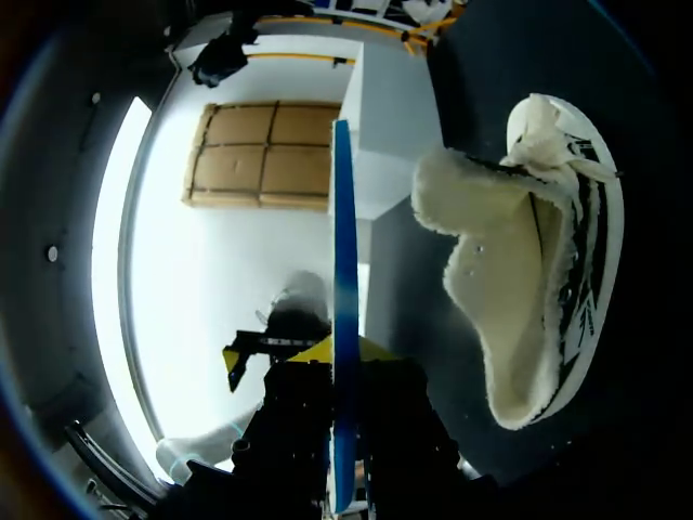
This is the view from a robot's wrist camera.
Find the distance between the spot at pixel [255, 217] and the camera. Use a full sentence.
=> In this image, the depth of the spot at pixel [255, 217] is roughly 1.411m.
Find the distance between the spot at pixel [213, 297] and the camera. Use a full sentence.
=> In this image, the depth of the spot at pixel [213, 297] is roughly 1.352m.
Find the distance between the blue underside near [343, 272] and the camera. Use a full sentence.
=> In this image, the depth of the blue underside near [343, 272] is roughly 0.085m.
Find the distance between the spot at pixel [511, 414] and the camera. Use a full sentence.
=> In this image, the depth of the spot at pixel [511, 414] is roughly 0.108m.
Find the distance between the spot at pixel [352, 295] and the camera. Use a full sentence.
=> In this image, the depth of the spot at pixel [352, 295] is roughly 0.082m.
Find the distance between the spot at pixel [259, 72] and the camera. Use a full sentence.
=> In this image, the depth of the spot at pixel [259, 72] is roughly 1.374m.
